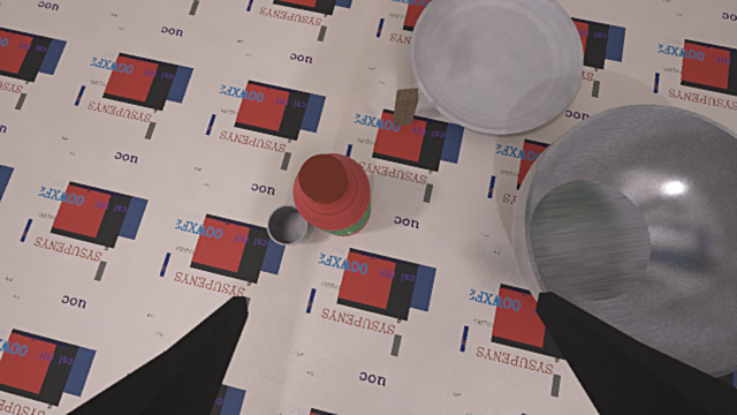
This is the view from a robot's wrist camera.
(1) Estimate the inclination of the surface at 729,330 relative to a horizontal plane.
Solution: about 77°
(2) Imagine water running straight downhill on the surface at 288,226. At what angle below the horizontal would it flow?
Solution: about 1°
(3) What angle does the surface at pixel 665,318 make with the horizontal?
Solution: about 56°
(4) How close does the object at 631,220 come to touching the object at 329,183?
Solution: about 0.12 m
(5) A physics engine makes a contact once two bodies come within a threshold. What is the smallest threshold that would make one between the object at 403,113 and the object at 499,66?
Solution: about 0.02 m
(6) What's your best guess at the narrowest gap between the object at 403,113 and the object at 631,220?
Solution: about 0.11 m
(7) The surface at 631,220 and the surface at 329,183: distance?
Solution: about 0.32 m
